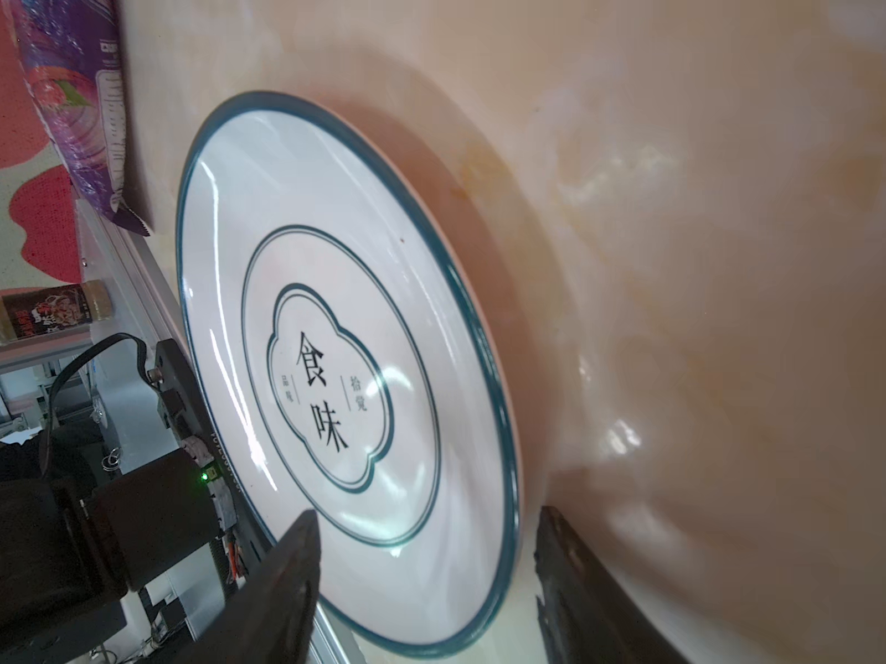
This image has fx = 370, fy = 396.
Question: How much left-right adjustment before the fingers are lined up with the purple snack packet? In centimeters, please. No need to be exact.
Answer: left 18 centimetres

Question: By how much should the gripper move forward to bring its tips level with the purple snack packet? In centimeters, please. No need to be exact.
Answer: 16 centimetres

